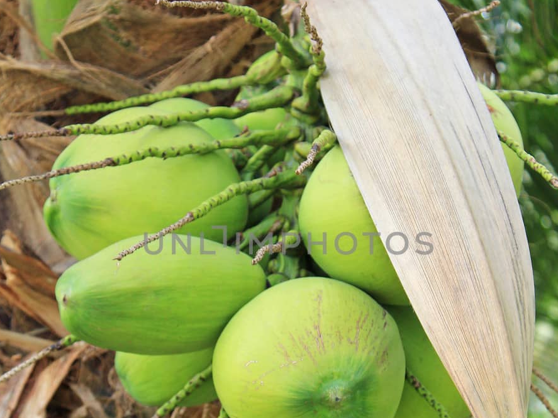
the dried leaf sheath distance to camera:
1.23 meters
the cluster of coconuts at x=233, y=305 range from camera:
1.25 meters
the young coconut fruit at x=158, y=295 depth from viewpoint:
1.21 meters
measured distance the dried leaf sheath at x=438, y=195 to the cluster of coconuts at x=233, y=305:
0.24 meters
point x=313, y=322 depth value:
1.17 meters
